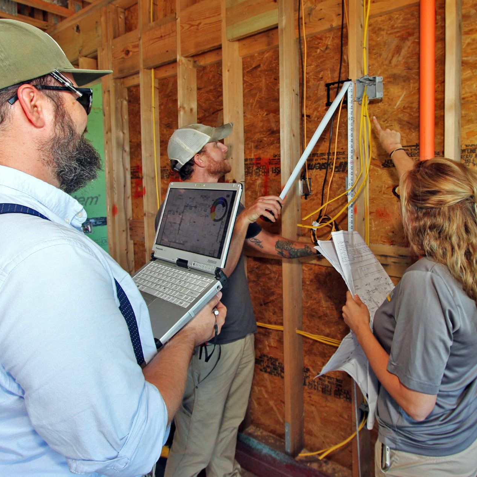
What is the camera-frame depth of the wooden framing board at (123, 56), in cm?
289.6
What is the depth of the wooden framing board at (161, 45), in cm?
262.7
